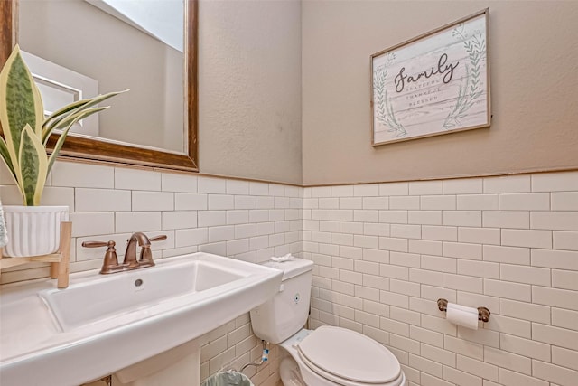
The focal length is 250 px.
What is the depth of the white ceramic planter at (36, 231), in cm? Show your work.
Edge pixels: (5, 219), (69, 219)
Actual size ≈ 15.4 cm
Size in pixels = 69 - 5 = 64 px
Distance = focal length · actual size / size in pixels = 250 · 15.4 / 64 = 60.2 cm
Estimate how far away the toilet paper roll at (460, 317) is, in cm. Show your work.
Edge pixels: (445, 313), (478, 320)
Actual size ≈ 14.7 cm
Size in pixels = √((478 - 445)² + (320 - 313)²) = 34 px
Distance = focal length · actual size / size in pixels = 250 · 14.7 / 34 = 108.1 cm
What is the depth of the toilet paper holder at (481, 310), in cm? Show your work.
Edge pixels: (436, 302), (490, 316)
Actual size ≈ 24.3 cm
Size in pixels = √((490 - 436)² + (316 - 302)²) = 56 px
Distance = focal length · actual size / size in pixels = 250 · 24.3 / 56 = 108.5 cm
